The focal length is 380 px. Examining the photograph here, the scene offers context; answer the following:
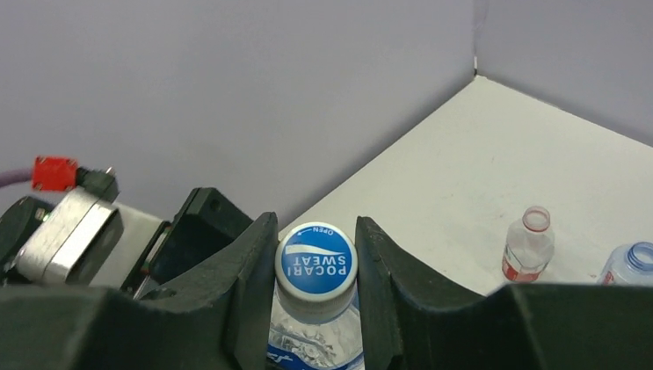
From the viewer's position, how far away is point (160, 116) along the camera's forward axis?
1.782 feet

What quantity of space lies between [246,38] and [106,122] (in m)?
0.228

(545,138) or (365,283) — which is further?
(545,138)

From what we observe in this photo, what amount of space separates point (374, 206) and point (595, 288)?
0.745 meters

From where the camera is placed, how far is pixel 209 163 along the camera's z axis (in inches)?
24.82

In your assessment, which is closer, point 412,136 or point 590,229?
point 590,229

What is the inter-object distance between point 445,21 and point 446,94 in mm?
184

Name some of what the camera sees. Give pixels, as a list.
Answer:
- blue neck ring [638,265]
- red neck ring [530,228]

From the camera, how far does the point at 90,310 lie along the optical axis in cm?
3.4

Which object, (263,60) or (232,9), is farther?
(263,60)

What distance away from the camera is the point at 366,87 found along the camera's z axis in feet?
2.458

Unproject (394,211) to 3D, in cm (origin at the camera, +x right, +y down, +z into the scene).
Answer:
(13.3, 5.1, 75.5)

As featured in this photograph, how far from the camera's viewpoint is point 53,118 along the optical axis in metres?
0.468

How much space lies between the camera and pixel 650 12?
0.557 metres

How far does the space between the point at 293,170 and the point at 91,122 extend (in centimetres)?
35.5

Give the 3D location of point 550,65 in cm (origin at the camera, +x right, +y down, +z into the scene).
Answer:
(44.7, -23.8, 75.1)

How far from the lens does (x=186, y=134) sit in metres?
0.581

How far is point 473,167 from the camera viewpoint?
0.767m
